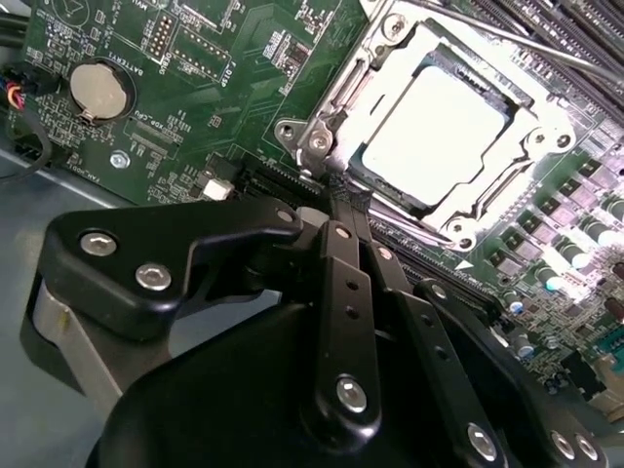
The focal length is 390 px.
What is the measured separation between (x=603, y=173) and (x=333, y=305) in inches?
5.31

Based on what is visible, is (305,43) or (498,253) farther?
(498,253)

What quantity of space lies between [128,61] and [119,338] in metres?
0.113

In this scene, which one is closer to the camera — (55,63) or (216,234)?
(216,234)

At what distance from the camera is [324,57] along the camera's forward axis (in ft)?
0.452

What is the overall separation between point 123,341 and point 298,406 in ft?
0.108

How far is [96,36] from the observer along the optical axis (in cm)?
13.6

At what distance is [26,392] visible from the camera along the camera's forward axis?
0.216m

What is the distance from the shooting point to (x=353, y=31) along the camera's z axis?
13.4 cm

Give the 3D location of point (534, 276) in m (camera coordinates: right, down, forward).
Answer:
(0.107, 0.021, 0.183)

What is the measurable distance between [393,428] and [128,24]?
0.486ft

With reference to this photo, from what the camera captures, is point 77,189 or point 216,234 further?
point 77,189

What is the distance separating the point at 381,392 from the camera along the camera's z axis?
0.075 m

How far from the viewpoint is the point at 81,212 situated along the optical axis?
0.257 feet

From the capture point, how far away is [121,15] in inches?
5.21

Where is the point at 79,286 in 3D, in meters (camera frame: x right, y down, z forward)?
(-0.041, 0.010, 0.068)

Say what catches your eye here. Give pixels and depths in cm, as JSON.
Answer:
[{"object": "motherboard", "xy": [215, 88], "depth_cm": 14.4}, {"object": "chip", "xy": [434, 132], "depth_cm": 14.2}]

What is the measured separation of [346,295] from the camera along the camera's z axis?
0.087 m
